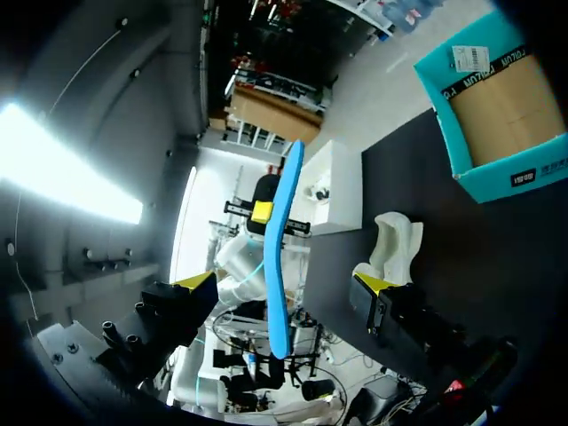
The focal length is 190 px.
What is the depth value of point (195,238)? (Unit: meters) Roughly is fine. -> 4.41 meters
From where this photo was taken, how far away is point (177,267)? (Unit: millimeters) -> 4130 millimeters
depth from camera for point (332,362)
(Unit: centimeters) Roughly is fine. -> 141 centimeters
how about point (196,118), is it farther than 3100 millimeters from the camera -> Yes
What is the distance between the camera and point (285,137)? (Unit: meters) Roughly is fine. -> 3.74 meters
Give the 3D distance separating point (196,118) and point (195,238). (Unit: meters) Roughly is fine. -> 3.06 meters
